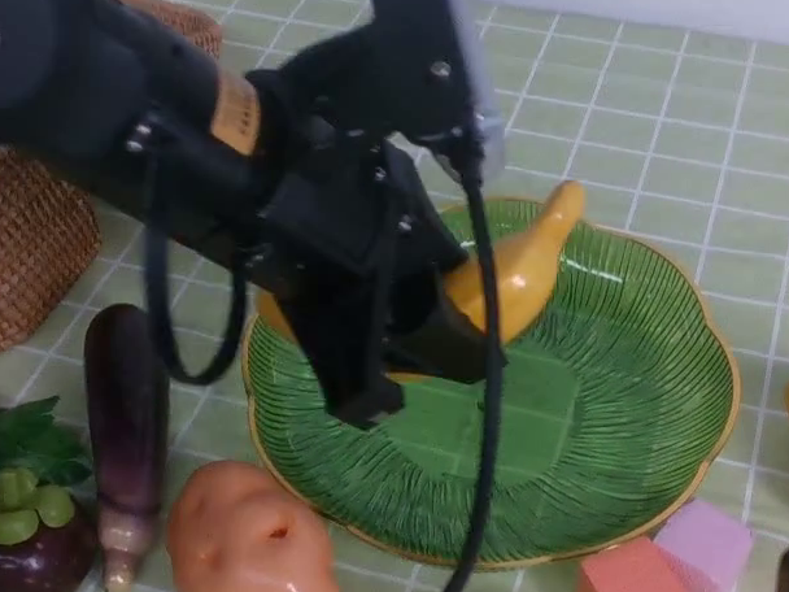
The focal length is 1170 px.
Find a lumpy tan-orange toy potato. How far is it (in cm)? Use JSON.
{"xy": [251, 548], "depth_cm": 49.9}
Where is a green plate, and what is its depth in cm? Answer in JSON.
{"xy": [619, 401], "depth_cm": 62.1}
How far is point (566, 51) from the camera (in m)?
0.850
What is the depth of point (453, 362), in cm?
44.8
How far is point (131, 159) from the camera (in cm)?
34.9
